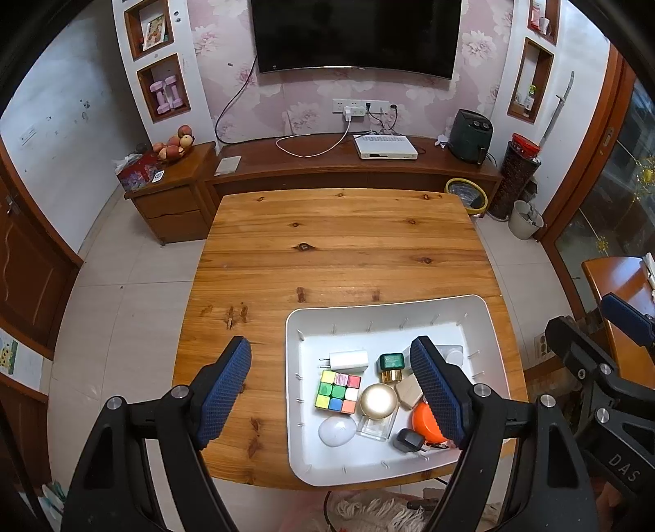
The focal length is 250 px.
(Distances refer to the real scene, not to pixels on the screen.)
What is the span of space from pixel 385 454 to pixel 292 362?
0.202 meters

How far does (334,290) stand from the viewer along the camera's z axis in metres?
0.459

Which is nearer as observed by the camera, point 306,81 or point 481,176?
point 306,81

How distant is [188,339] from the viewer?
400 mm

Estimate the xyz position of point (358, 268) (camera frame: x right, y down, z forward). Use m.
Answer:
(0.058, -0.011, 0.486)

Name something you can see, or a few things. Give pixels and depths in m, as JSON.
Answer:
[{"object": "white tray", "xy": [310, 327], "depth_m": 0.384}, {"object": "gold-lidded jar", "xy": [378, 401], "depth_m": 0.308}, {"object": "white charger", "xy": [348, 360], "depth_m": 0.342}, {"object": "wooden table", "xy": [339, 249], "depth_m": 0.511}, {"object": "colour cube", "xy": [338, 391], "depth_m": 0.309}, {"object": "green-capped bottle", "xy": [390, 367], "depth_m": 0.342}]

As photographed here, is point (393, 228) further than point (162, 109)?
No

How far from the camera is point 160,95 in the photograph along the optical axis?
93.0 centimetres

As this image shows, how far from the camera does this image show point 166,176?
1.034 m

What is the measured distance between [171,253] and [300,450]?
1.462 meters

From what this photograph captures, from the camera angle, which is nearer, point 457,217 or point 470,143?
point 457,217

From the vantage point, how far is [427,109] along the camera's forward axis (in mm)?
1221

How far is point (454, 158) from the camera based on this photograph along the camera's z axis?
4.116 ft

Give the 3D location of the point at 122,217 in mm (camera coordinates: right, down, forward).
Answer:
(-1782, -484, 1597)

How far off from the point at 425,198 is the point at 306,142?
3.242 ft

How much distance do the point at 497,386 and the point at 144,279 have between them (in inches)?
66.37

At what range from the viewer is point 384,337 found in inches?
15.98

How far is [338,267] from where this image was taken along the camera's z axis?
48.7 cm
